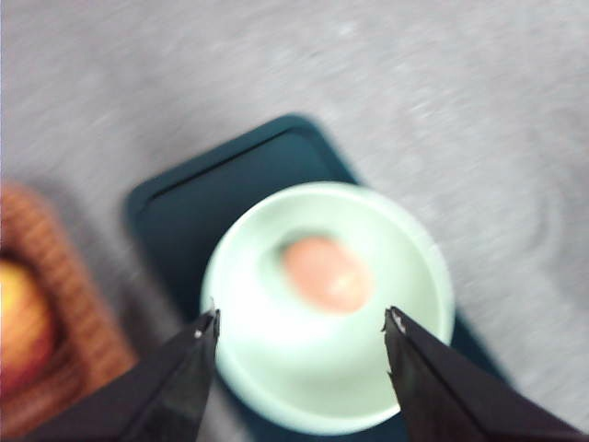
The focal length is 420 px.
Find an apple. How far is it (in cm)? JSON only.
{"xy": [29, 326], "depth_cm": 21.1}
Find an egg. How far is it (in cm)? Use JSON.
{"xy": [328, 275], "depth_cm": 28.6}
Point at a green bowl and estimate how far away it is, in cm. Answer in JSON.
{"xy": [307, 367], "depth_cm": 26.3}
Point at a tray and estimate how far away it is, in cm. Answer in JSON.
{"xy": [180, 211], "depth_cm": 30.1}
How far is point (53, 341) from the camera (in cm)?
23.3
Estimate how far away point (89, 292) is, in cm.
21.9
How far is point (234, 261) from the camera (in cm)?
24.8
